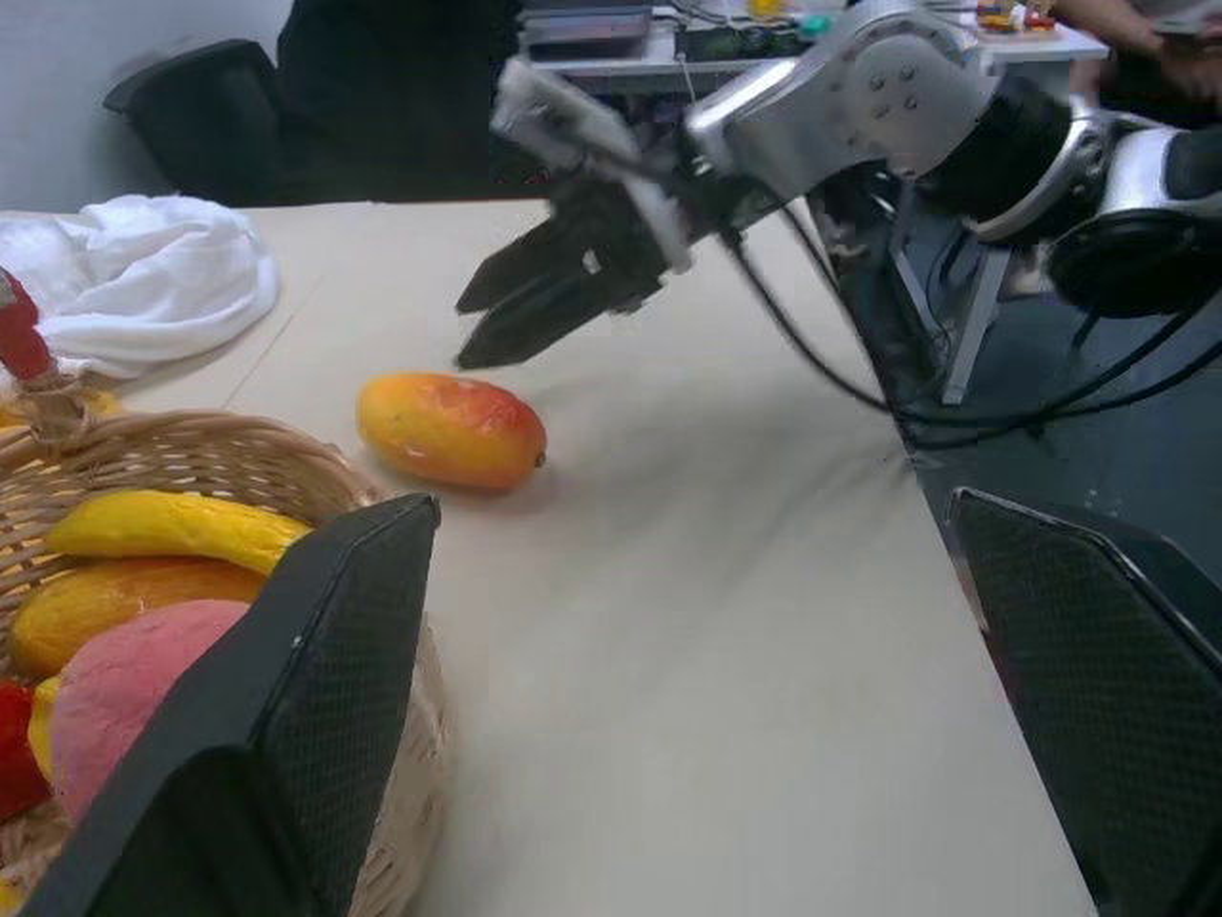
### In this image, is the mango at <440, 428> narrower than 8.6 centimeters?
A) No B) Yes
B

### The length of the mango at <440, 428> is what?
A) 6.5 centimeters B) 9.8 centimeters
B

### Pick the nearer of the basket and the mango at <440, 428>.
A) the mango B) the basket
B

